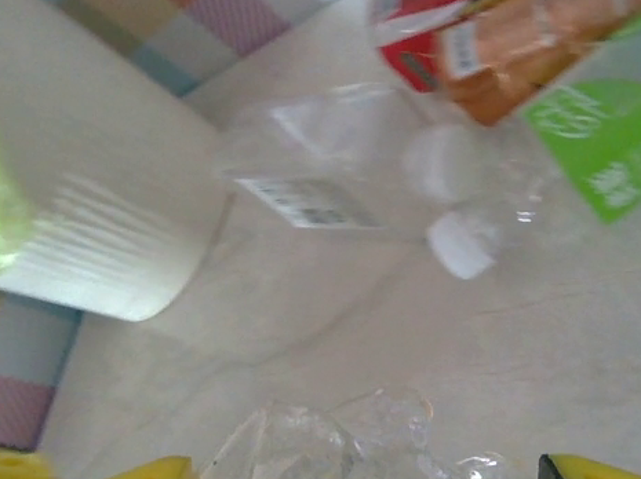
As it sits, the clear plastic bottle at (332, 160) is 8.6 centimeters tall.
